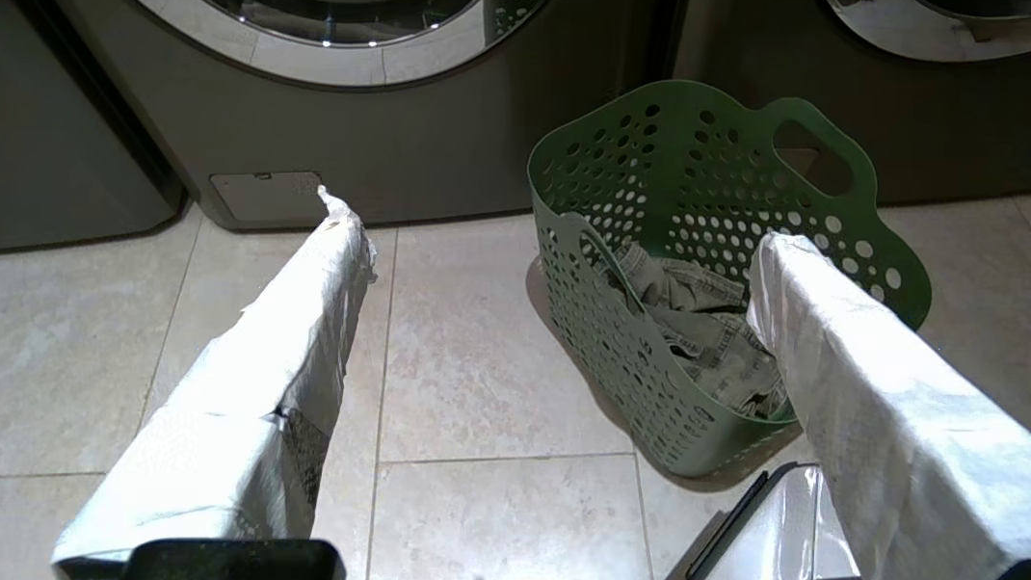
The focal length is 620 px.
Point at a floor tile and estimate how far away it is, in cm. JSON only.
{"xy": [495, 528], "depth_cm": 74.9}
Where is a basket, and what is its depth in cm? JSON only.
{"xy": [663, 174], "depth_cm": 83.1}
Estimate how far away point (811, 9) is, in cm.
69.3
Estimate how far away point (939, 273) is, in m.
0.914
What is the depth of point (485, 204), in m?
0.972
